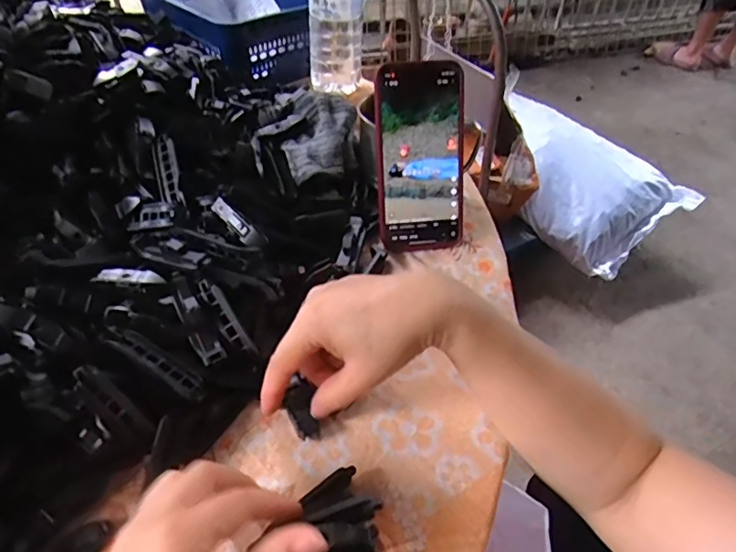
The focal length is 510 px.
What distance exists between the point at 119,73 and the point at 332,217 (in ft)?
0.689

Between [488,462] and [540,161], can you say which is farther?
[540,161]

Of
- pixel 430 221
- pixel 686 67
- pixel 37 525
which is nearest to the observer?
pixel 37 525

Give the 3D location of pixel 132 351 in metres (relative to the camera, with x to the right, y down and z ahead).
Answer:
(-0.148, 0.047, 0.323)

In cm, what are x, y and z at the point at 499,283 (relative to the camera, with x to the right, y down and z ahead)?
(11.8, 0.7, 46.1)

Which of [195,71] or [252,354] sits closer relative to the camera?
[252,354]

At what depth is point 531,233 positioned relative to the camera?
4.727 ft

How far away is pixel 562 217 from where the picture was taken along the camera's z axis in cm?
140.3

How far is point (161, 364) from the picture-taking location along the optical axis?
328mm

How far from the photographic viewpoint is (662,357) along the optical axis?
1356 millimetres

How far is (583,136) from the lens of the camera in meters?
1.397

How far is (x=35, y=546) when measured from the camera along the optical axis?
28.1 centimetres

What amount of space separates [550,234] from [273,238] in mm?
1156

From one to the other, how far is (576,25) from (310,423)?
231.9 centimetres

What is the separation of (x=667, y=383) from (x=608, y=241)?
397mm

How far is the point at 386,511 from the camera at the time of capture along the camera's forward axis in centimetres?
31.0

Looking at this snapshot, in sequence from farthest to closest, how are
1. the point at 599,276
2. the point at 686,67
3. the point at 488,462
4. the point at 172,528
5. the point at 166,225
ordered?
the point at 686,67, the point at 599,276, the point at 166,225, the point at 488,462, the point at 172,528

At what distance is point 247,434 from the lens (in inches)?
13.58

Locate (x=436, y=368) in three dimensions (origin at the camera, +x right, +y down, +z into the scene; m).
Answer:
(0.051, 0.070, 0.388)

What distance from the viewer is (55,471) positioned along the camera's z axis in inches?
11.43

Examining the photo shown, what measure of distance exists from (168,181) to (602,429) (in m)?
0.371

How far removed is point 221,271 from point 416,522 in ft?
0.708

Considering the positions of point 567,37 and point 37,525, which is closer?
point 37,525
